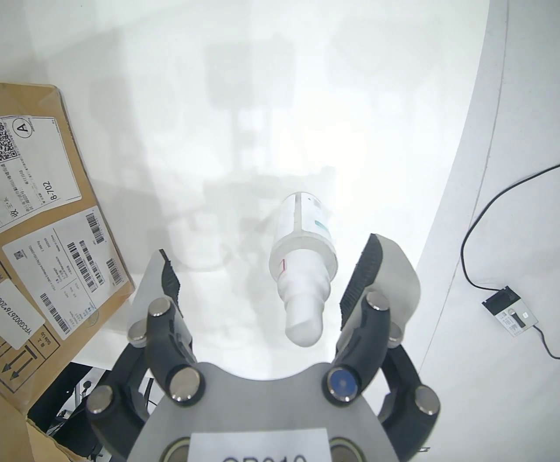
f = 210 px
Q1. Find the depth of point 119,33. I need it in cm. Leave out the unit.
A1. 15.0

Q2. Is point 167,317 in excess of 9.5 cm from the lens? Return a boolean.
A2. false

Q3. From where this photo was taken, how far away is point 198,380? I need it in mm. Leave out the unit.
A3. 57

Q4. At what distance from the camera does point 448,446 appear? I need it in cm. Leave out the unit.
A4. 152.7

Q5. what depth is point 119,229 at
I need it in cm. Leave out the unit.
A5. 23.5

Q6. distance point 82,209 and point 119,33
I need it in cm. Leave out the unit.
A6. 16.1

